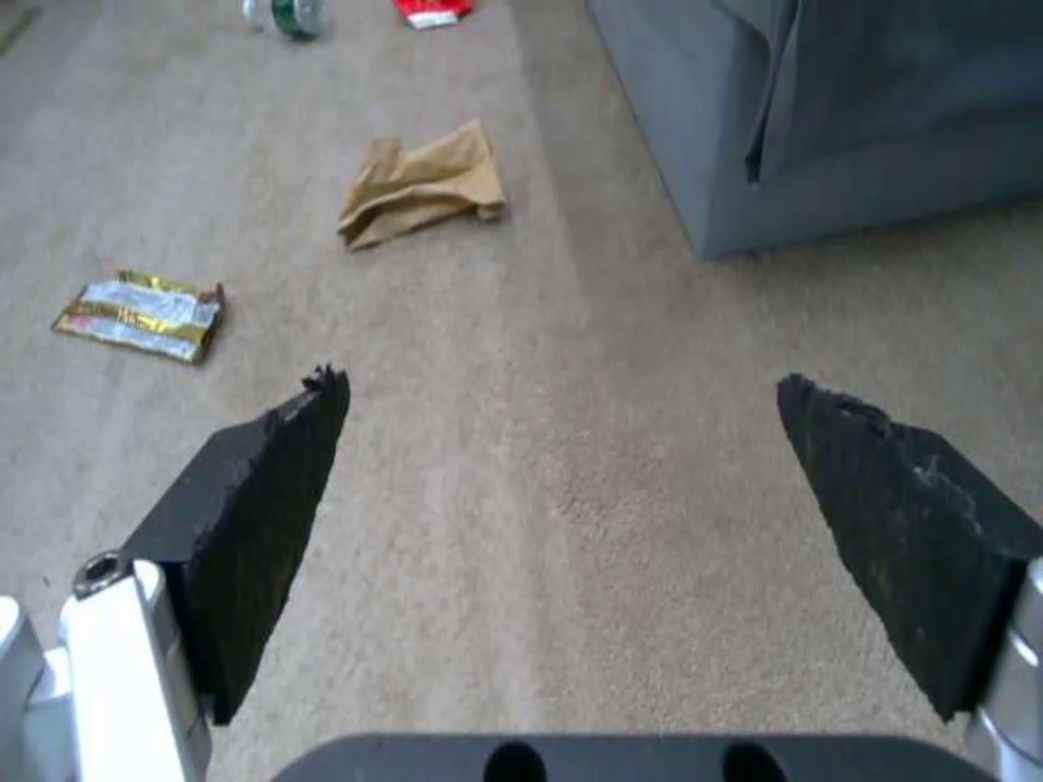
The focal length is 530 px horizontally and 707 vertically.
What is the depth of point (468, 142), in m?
0.565
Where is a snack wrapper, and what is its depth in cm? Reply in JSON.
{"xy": [147, 313], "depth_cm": 55.7}
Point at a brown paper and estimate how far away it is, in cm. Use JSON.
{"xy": [403, 191], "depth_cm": 56.4}
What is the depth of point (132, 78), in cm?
88.9
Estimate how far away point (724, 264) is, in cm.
51.7
